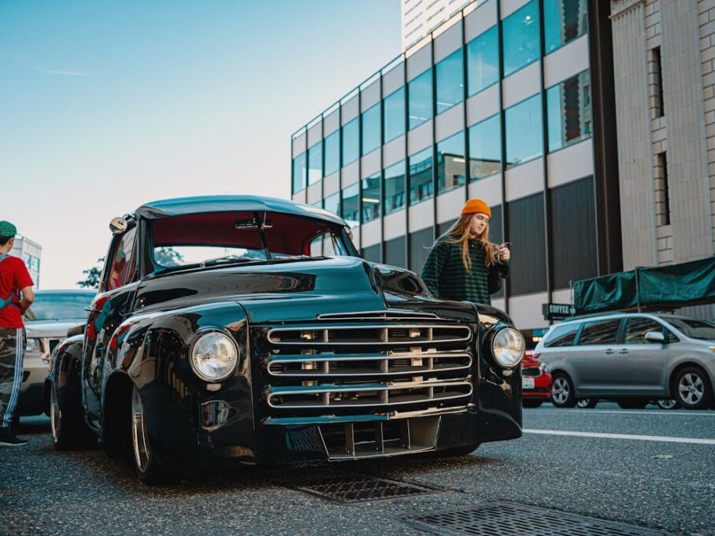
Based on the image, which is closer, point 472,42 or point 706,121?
point 706,121

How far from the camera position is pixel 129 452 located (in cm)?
479

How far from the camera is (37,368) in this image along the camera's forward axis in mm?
8210

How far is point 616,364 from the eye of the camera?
41.3 feet

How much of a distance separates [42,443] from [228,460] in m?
3.79

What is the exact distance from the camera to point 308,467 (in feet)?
15.2

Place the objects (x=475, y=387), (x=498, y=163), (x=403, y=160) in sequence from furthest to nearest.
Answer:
(x=403, y=160) > (x=498, y=163) > (x=475, y=387)

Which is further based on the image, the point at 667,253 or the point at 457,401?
the point at 667,253

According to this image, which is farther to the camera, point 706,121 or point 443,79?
point 443,79

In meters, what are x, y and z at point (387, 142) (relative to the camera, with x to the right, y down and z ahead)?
(1.37, -5.71, 35.84)

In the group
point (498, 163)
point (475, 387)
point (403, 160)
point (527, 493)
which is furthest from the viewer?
point (403, 160)

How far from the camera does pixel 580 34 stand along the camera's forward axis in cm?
2469

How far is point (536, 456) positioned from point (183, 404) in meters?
2.37

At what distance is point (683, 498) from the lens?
347 cm

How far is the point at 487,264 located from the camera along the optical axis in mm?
6767

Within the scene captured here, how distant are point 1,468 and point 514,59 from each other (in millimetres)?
25585

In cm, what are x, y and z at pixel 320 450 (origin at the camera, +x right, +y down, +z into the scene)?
(-18, 88, 382)

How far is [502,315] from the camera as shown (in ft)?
15.2

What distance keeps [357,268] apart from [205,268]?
115cm

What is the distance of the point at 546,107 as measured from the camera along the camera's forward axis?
85.8 ft

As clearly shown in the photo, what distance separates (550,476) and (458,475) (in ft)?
1.57

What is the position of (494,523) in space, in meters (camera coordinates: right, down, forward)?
(0.53, 0.98, 3.04)

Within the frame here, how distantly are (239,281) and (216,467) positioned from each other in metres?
1.25
